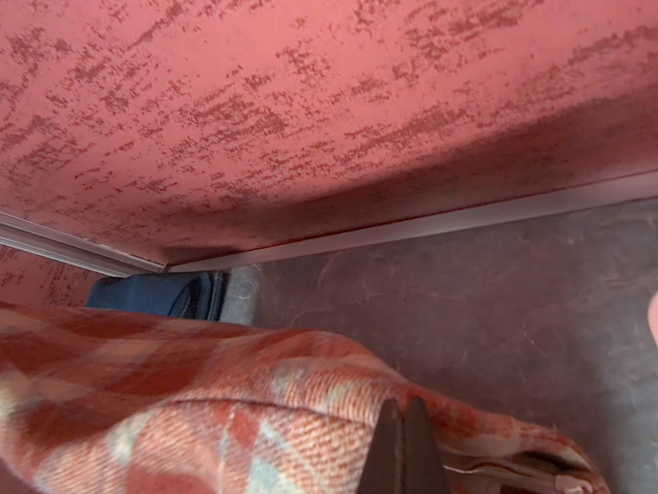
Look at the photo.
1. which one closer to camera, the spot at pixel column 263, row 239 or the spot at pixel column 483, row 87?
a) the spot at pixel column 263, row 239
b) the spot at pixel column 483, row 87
b
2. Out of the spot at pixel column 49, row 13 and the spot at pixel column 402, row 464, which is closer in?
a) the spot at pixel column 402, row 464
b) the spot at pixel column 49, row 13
a
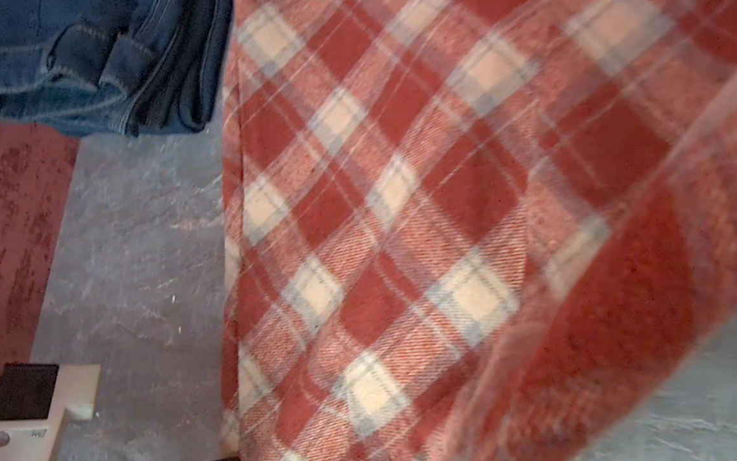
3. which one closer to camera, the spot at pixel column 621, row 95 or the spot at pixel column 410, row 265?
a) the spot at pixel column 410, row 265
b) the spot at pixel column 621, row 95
b
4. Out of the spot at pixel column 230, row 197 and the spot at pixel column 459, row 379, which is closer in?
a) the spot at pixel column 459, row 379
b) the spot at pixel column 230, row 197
a
